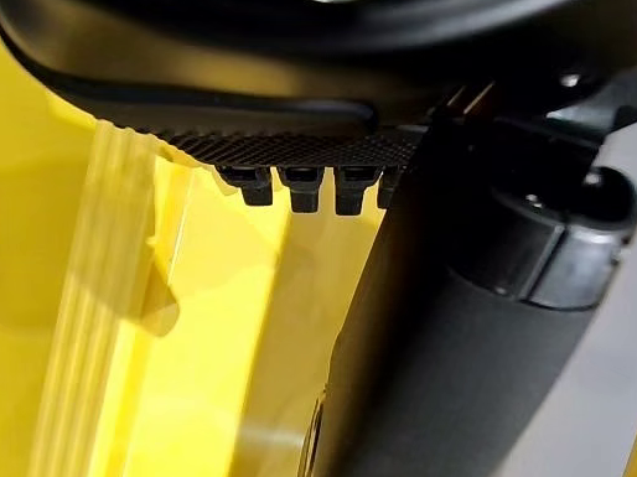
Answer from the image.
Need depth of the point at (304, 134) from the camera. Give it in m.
The depth is 0.071 m.
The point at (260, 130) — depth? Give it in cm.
Roughly 7.0 cm from the viewpoint.
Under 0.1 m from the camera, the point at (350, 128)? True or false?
True
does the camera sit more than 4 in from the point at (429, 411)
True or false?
False
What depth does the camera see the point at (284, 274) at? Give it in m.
It's 0.266 m away.
